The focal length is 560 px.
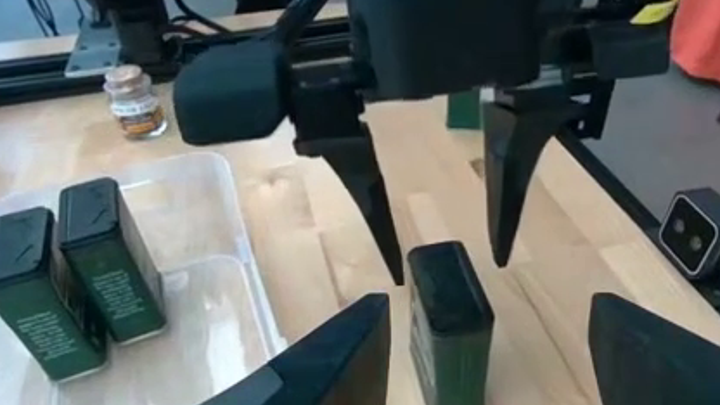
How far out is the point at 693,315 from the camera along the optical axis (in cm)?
33.2

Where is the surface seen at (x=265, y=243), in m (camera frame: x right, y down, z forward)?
(-0.068, 0.031, 0.428)

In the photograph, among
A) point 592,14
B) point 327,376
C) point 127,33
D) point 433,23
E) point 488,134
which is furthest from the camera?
point 127,33

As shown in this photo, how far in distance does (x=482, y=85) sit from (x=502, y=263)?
10.9 cm

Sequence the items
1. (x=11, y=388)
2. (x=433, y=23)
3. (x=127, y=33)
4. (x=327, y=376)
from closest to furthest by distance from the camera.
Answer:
(x=327, y=376)
(x=433, y=23)
(x=11, y=388)
(x=127, y=33)

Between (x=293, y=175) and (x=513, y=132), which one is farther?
(x=293, y=175)

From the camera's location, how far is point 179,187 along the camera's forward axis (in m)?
0.493

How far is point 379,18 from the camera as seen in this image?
6.06 inches

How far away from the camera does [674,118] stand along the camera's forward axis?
7.020 ft

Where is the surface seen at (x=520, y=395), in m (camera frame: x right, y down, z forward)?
(0.090, 0.109, 0.303)

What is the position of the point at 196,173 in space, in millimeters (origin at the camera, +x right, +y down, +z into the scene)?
(-138, -24, 507)

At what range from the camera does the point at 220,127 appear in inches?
7.99

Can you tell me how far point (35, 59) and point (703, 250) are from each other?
70.0 centimetres

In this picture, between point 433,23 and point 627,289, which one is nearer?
point 433,23

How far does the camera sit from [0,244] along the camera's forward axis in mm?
314

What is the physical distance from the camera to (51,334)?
32.1 centimetres

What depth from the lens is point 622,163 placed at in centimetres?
190.6

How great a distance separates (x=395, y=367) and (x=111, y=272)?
16.7 centimetres

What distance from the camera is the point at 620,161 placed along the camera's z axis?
1.916 metres

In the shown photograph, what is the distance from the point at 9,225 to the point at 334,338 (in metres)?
0.303

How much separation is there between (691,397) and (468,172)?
41.9 centimetres

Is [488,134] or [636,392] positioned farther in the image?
[488,134]

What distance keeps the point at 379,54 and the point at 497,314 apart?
9.29 inches
